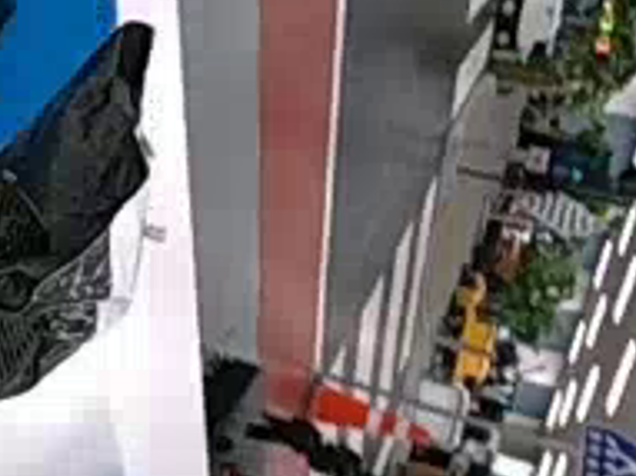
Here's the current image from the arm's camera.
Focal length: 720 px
- the spot at pixel column 171, row 321 distance to camera: 64 centimetres
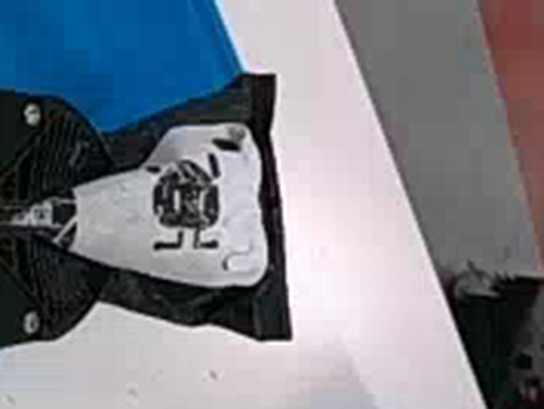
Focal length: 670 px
- the spot at pixel column 342, row 339 distance to camera: 53 centimetres
